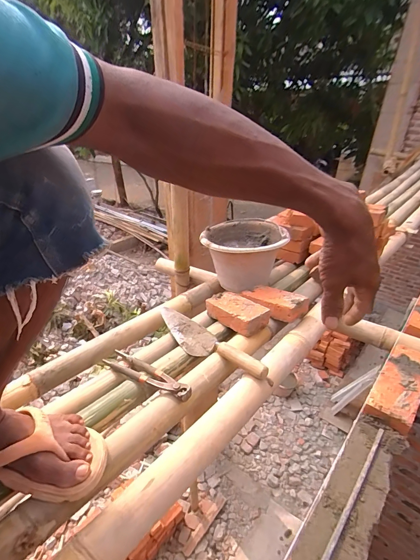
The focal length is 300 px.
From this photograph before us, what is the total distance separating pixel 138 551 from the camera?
1597 millimetres

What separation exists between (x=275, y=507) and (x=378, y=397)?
6.695 feet

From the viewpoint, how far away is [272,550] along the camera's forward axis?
5.997 feet

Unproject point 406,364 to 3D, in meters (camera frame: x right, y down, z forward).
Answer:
(0.446, 0.194, 0.679)

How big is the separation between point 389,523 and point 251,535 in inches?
37.52

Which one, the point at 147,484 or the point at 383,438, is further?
the point at 383,438

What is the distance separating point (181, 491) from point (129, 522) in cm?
8.2

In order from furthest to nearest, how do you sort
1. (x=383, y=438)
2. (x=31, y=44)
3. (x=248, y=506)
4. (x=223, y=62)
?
(x=248, y=506), (x=223, y=62), (x=383, y=438), (x=31, y=44)

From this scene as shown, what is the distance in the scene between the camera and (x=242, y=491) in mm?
2143

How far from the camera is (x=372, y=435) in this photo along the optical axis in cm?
55.9

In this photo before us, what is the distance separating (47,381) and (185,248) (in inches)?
24.88

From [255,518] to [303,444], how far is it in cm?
72.9

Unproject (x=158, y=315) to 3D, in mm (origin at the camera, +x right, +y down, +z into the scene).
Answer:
(-132, 93, 743)

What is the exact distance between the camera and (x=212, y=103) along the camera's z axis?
264mm

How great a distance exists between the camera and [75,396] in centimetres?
54.9

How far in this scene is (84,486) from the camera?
14.99 inches

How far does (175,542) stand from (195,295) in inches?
76.74

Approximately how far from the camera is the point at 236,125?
0.895 feet

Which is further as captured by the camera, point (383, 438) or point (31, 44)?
point (383, 438)

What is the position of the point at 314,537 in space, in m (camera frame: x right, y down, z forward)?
(0.152, 0.376, 0.415)

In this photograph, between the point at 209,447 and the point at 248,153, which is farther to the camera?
the point at 209,447

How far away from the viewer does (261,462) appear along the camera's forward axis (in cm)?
234.5

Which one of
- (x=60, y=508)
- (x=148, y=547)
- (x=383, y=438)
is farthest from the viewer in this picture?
(x=148, y=547)
